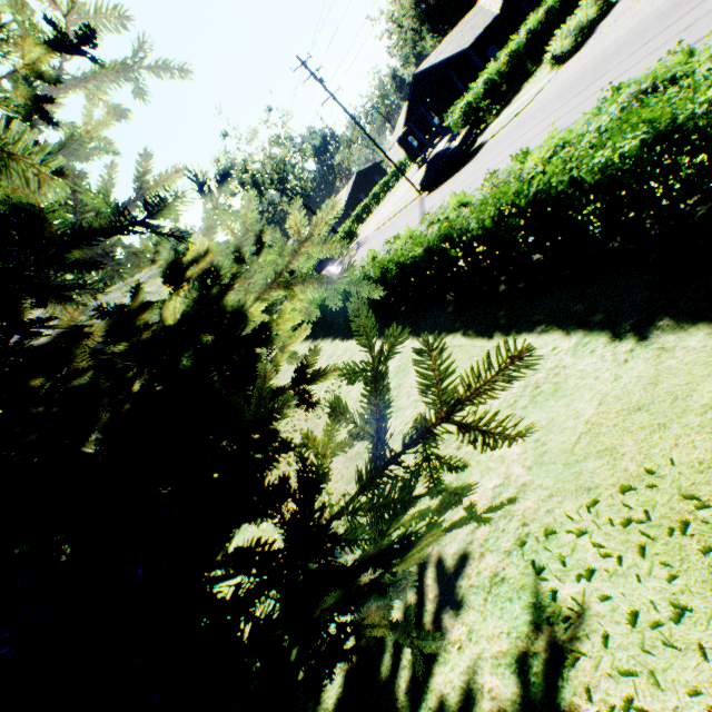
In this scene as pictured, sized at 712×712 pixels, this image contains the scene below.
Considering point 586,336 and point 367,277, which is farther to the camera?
point 367,277

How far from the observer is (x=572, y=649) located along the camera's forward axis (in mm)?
2539

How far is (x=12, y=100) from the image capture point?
2949 mm

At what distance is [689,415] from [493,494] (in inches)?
75.3

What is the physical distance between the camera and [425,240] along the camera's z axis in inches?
280

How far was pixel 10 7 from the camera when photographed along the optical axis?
2949mm

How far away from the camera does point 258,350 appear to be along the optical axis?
14.2 ft

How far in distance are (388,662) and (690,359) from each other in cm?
413

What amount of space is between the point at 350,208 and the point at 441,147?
51.4 meters

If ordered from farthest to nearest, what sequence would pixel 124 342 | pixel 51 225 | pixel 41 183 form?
pixel 124 342 → pixel 51 225 → pixel 41 183

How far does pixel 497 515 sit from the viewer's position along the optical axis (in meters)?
3.75

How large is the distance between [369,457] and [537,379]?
3.70m

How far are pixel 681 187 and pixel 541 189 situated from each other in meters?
1.38

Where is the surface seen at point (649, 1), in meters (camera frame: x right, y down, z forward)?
(10.47, -12.65, 12.71)

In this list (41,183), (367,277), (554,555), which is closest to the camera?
(41,183)

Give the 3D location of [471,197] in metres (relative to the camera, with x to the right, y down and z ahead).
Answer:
(2.10, -2.89, 6.48)

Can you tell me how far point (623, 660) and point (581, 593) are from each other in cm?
45

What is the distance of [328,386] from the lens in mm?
11594

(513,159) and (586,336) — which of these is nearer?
(586,336)

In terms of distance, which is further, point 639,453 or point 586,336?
point 586,336

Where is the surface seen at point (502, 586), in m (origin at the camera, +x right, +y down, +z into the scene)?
(1.33, 2.10, 3.24)

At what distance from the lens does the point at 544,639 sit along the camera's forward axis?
2.74m

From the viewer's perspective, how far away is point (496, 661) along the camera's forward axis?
2881 millimetres
